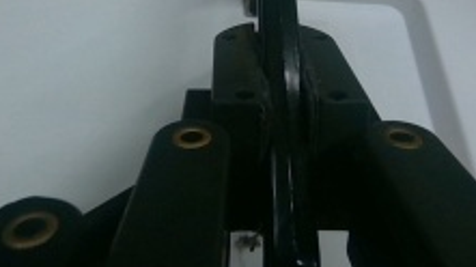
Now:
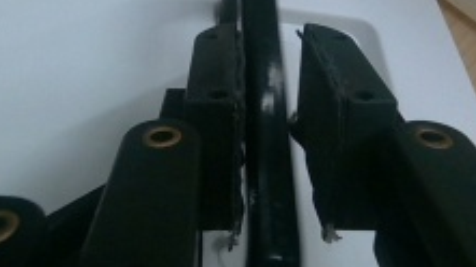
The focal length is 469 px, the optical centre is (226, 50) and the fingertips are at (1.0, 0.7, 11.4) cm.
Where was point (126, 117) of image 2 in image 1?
[158, 114]
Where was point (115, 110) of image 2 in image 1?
[146, 107]
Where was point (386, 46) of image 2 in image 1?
[434, 19]
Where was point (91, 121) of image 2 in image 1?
[123, 119]
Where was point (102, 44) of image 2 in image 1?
[129, 38]
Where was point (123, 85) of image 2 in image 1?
[153, 79]
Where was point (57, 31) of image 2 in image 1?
[83, 28]
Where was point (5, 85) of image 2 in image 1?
[35, 85]
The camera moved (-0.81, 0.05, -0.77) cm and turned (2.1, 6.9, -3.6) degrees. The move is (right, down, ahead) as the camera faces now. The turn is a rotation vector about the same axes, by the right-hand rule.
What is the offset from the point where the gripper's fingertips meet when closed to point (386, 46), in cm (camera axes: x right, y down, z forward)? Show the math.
Same point in image 1: (434, 19)
Lens distortion: small
With the camera's turn undone = (434, 19) rotated by (-2.1, -6.9, 3.6) degrees = (370, 48)
Disparity in x = 370 - 386 = -16 px
Pixels from centre = 370 - 226 = 144 px
Depth = (focal length * move right - pixels from centre * move ahead) / disparity = (469 * (-0.81) - 144 * (-0.77)) / (-16) = (-379.89 - (-110.88)) / (-16) = -269.01 / (-16) = 16.8 cm
Right of the camera = (x - centre x) * depth / focal length = (386 - 226) * 16.8 / 469 = 5.7 cm
Down from the camera = (y - centre y) * depth / focal length = (46 - 50) * 16.8 / 469 = -0.1 cm
From the fingertips = (right, down, depth) - fingertips = (5.7, -0.1, 16.8) - (1.0, 0.7, 11.4) = (4.7, -0.8, 5.4) cm
Between the fingers? no
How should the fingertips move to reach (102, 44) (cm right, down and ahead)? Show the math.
Same point in image 1: (129, 38)
Lens distortion: small
With the camera's turn undone = (129, 38) rotated by (-2.1, -6.9, 3.6) degrees = (69, 47)
Disparity in x = 69 - 102 = -33 px
Pixels from centre = 69 - 226 = -157 px
Depth = (focal length * move right - pixels from centre * move ahead) / disparity = (469 * (-0.81) - (-157) * (-0.77)) / (-33) = (-379.89 - 120.89) / (-33) = -500.78 / (-33) = 15.2 cm
Right of the camera = (x - centre x) * depth / focal length = (102 - 226) * 15.2 / 469 = -4.0 cm
Down from the camera = (y - centre y) * depth / focal length = (44 - 50) * 15.2 / 469 = -0.2 cm
From the fingertips = (right, down, depth) - fingertips = (-4.0, -0.2, 15.2) - (1.0, 0.7, 11.4) = (-5.0, -0.9, 3.8) cm
Between the fingers? no
